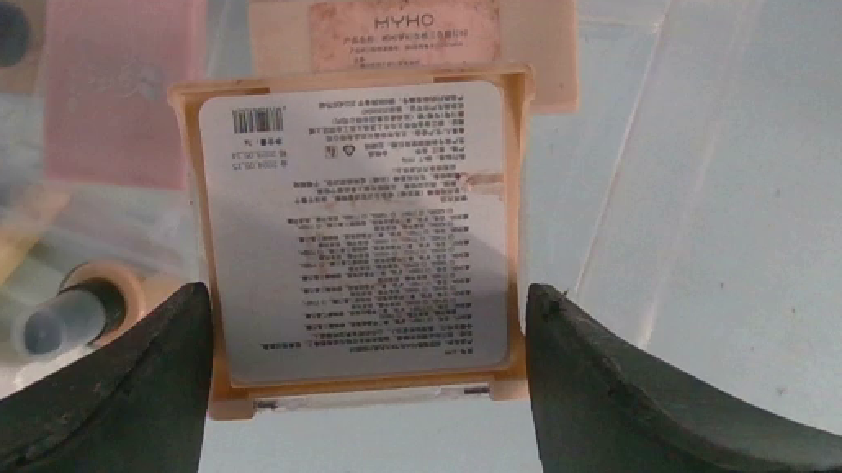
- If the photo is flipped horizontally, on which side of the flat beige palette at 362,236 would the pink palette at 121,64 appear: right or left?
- Right.
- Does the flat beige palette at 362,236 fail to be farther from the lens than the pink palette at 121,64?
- Yes.
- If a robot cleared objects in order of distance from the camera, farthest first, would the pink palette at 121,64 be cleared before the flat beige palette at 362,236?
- Yes.
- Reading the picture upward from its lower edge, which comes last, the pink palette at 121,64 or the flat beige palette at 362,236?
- The pink palette.
